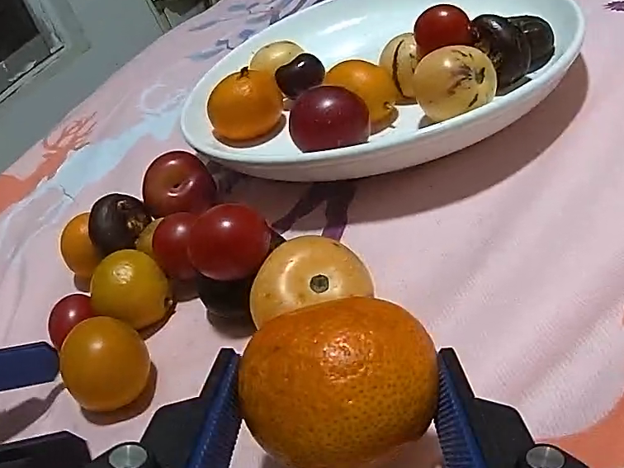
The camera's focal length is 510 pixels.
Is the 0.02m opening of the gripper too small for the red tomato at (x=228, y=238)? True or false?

true

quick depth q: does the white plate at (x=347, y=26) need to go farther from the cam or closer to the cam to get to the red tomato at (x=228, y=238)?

closer

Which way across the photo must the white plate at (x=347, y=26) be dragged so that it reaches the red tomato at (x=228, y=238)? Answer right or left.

left

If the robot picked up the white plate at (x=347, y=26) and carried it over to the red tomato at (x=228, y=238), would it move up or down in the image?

down

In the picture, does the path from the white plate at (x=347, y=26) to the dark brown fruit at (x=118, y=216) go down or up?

down

